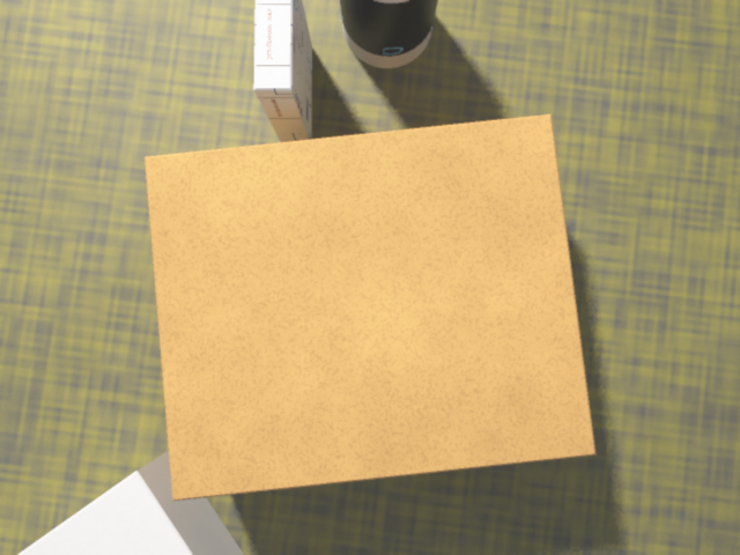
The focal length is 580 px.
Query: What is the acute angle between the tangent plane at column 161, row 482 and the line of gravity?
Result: 0°.
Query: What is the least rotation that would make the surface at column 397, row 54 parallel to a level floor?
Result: 89°.
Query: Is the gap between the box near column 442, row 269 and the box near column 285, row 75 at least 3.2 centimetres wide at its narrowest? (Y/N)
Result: N.
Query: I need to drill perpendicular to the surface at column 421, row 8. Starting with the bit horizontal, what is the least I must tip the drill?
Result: 0°.
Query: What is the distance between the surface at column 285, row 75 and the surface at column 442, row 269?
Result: 10.4 centimetres.
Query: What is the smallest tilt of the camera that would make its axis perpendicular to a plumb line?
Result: 86°.
